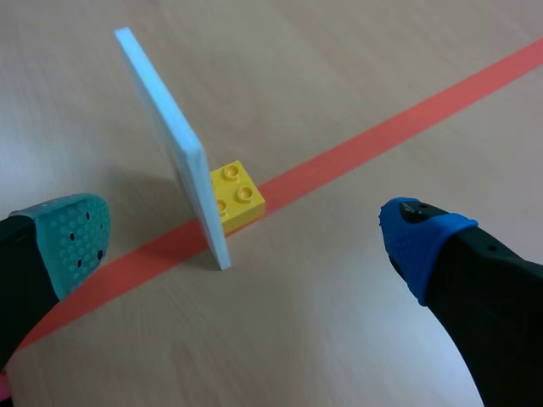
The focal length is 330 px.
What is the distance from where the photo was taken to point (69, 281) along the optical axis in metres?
0.10

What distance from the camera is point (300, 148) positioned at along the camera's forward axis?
231 mm

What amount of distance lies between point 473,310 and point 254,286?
13.3cm

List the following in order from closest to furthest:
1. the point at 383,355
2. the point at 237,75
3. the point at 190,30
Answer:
the point at 383,355 < the point at 237,75 < the point at 190,30

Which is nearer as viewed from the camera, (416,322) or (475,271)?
(475,271)

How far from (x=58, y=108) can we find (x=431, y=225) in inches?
10.66

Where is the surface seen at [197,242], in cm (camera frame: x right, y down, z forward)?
(-4.9, 2.5, 20.4)

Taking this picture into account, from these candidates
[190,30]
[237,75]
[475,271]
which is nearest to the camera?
[475,271]

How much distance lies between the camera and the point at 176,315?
18.7 centimetres

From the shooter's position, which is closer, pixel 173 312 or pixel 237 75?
pixel 173 312

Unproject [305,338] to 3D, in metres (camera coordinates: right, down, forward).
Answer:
(0.016, 0.075, 0.181)

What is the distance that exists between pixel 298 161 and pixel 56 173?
0.17 meters

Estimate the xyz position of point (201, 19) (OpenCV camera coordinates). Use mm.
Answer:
(-66, -160, 287)

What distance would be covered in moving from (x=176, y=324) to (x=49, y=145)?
160 millimetres

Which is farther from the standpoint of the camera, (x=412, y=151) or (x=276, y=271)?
(x=412, y=151)

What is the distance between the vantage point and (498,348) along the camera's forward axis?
0.07 m

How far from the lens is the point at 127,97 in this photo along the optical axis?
0.824ft

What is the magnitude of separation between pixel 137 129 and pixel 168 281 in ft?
0.38

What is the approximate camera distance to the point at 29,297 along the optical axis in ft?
0.27

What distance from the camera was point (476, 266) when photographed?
74mm

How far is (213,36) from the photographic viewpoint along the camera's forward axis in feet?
0.91

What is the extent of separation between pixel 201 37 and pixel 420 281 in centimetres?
26.6

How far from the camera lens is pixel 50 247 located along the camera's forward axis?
3.40 inches
